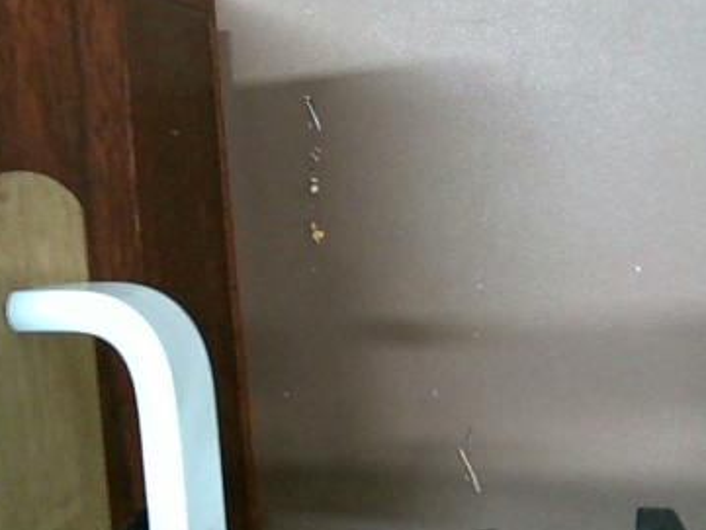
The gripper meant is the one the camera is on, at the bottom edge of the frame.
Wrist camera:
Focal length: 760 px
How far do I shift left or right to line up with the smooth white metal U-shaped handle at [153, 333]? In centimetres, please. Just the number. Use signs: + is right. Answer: -4.3
